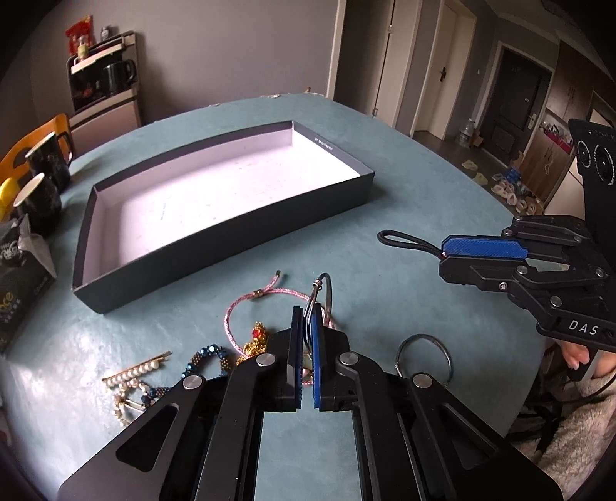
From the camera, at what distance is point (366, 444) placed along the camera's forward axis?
0.04 m

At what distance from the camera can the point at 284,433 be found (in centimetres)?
11.2

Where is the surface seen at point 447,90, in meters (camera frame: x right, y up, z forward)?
(1.864, 2.203, 2.188)

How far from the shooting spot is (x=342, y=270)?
19.3cm

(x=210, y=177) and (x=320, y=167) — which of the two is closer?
(x=210, y=177)

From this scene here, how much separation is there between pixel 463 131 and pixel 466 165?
3.262 ft

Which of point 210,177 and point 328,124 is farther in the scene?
point 328,124

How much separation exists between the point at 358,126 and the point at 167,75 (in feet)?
3.98

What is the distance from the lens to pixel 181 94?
3.209 ft

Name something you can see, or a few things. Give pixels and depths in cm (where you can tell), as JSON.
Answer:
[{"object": "dark bangle", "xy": [327, 289]}, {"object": "counter", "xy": [406, 226]}, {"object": "dark box", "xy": [211, 245], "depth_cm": 17.0}]

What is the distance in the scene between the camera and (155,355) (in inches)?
5.18

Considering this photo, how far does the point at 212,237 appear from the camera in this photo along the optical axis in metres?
0.16

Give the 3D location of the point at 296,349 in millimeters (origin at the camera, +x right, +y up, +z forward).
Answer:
(-4, -36, 85)

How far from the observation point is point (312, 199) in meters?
0.20

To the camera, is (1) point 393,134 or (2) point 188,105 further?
(2) point 188,105

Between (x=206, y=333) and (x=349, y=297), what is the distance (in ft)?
0.36

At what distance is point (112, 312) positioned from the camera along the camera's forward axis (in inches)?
5.69

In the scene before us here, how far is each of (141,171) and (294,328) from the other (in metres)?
0.27
